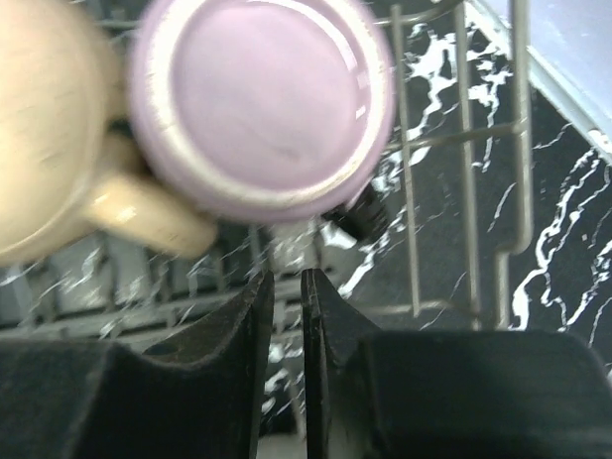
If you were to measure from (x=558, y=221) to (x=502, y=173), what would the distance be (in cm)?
5.7

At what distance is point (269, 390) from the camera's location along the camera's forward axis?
234 millimetres

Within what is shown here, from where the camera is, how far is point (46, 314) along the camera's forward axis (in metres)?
0.20

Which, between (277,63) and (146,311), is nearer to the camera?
(277,63)

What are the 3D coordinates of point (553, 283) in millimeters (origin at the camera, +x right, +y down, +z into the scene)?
(173, 37, 268)

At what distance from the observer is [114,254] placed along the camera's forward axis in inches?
8.02

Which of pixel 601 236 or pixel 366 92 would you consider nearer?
pixel 366 92

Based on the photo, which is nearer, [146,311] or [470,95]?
[146,311]

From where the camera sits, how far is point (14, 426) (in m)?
0.03

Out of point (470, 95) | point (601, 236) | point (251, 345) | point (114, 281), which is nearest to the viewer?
point (251, 345)

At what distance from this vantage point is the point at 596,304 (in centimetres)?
27.9

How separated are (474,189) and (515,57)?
8.4 centimetres

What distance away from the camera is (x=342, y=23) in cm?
11.8

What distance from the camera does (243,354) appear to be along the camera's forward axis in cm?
9.1

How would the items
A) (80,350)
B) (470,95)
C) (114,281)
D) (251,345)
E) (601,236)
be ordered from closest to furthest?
1. (80,350)
2. (251,345)
3. (114,281)
4. (470,95)
5. (601,236)

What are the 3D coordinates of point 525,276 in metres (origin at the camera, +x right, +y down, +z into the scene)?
(0.149, 0.032, 0.262)

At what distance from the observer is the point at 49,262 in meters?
0.20

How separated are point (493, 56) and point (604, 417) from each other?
0.25 meters

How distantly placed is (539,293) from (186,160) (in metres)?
0.26

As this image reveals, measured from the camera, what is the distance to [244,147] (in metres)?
0.12

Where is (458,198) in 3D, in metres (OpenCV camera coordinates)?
(0.096, -0.019, 0.243)

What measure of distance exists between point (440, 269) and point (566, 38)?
16.0 centimetres
